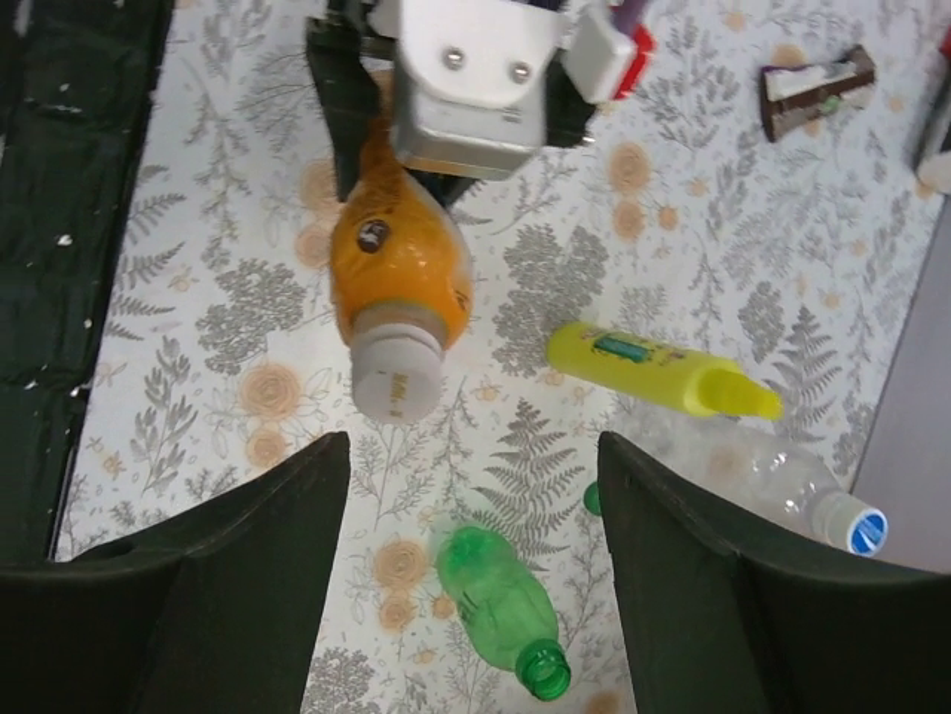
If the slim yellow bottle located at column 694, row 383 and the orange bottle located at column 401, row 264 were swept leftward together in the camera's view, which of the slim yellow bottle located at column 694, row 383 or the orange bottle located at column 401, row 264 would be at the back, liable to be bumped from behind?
The slim yellow bottle.
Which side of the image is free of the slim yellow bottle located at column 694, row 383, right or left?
Left.
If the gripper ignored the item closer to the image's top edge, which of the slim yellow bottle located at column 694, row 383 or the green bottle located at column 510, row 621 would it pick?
The green bottle.
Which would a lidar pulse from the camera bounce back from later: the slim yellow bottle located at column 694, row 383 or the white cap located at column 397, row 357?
The slim yellow bottle.
